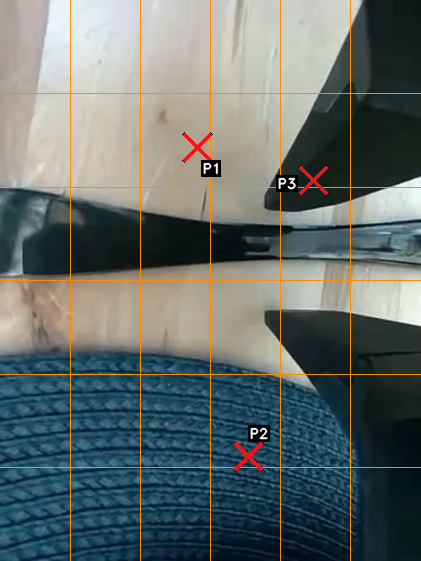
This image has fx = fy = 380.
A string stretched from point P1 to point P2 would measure 9 cm.
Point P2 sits 10 cm from the camera.
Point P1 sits 10 cm from the camera.
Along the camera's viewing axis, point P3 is 8 cm out.
